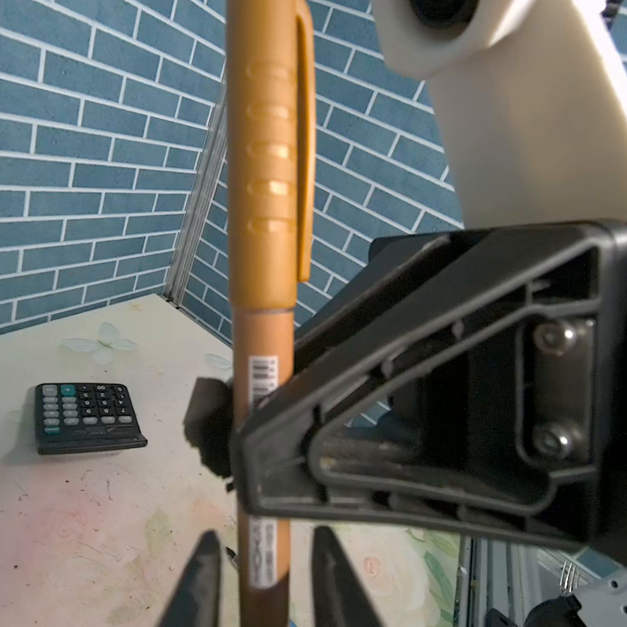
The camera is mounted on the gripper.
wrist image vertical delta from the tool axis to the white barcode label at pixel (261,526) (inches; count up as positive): 0.7
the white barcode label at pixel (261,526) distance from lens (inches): 3.1
